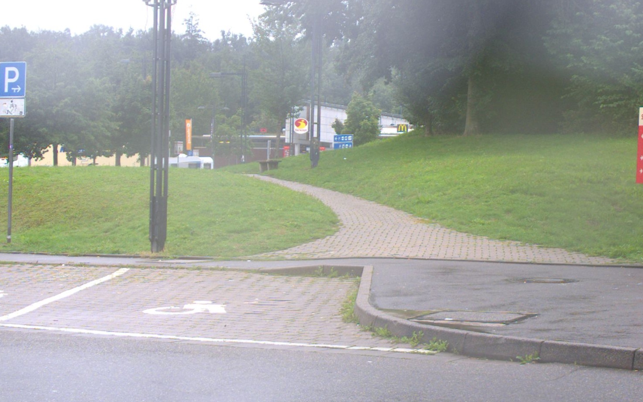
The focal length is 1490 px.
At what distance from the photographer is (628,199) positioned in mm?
28784

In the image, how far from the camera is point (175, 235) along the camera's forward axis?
76.1ft

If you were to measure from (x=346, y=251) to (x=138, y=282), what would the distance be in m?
4.39

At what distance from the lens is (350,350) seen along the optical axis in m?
12.4

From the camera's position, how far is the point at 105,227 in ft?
87.5

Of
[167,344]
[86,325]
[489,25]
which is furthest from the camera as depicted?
[489,25]

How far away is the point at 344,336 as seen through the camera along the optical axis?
13.3m

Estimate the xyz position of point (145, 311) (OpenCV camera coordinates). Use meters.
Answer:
(-1.88, 1.17, 15.87)

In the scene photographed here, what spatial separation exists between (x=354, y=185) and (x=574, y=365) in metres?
26.9

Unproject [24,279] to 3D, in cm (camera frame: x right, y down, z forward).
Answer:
(-395, 104, 1976)

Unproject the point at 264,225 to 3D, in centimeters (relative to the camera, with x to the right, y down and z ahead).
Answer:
(-96, 41, 2507)

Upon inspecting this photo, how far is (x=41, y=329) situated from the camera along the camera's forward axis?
14140 mm

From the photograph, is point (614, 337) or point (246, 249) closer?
point (614, 337)

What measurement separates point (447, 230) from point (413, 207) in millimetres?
5478

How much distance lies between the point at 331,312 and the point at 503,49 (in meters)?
31.0

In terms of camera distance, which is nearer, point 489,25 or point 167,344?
point 167,344

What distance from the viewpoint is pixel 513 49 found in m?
45.2

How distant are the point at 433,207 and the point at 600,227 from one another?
3845 millimetres

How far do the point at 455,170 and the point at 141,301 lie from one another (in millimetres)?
19783

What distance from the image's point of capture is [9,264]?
72.2 ft

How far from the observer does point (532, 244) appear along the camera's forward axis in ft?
73.2

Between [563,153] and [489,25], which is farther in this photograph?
[489,25]

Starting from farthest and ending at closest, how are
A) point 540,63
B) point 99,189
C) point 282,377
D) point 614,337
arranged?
point 540,63, point 99,189, point 614,337, point 282,377
